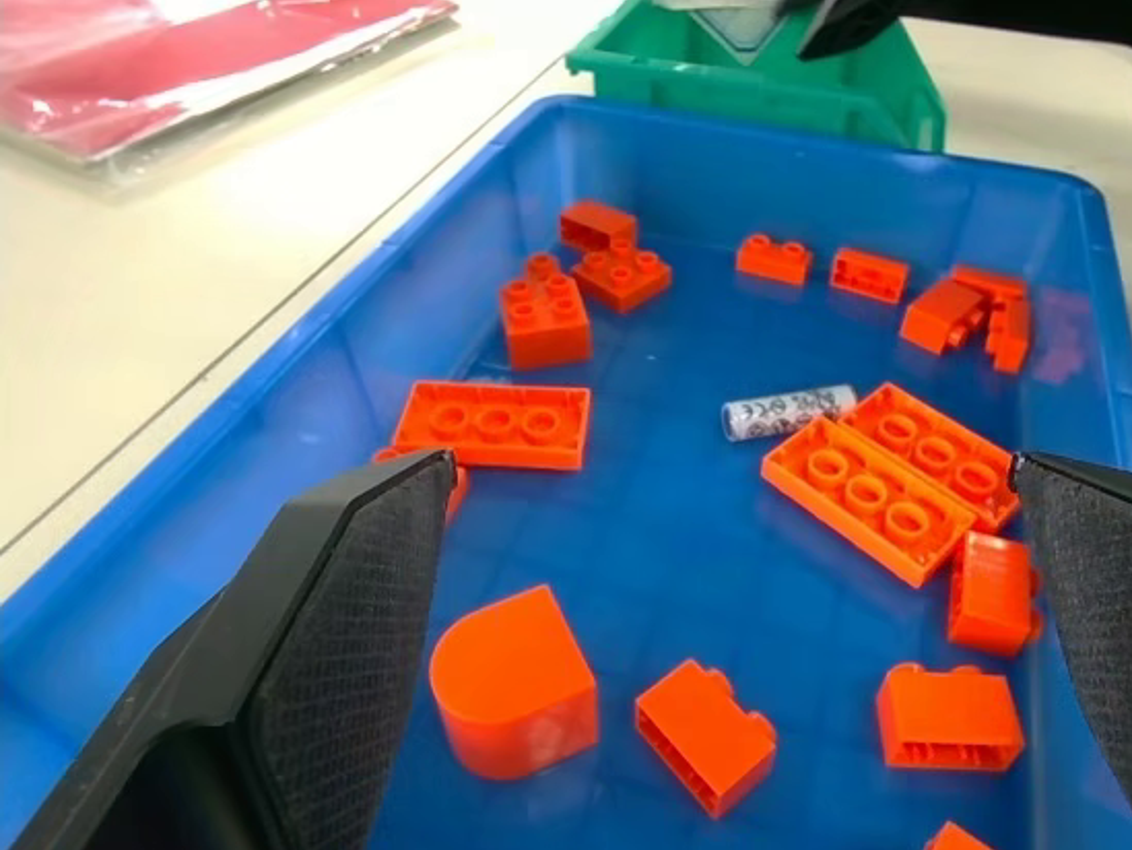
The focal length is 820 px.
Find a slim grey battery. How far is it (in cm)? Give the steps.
Pixel: (772, 413)
Opposite edges: (722, 423), (855, 402)
Size in the image = √((855 − 722)² + (423 − 402)²) = 135 px
Physical size ≈ 4.4 cm
Distance = focal length × physical size / size in the image = 820 × 4.4 / 135 = 26.7 cm
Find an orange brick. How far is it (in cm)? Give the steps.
Pixel: (716, 747)
Opposite edges: (662, 679), (753, 785)
Size in the image = √((753 − 662)² + (785 − 679)²) = 140 px
Physical size ≈ 3.1 cm
Distance = focal length × physical size / size in the image = 820 × 3.1 / 140 = 18.2 cm
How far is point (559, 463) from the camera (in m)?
0.25
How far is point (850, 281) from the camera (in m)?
0.33
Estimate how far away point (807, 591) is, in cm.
22.8
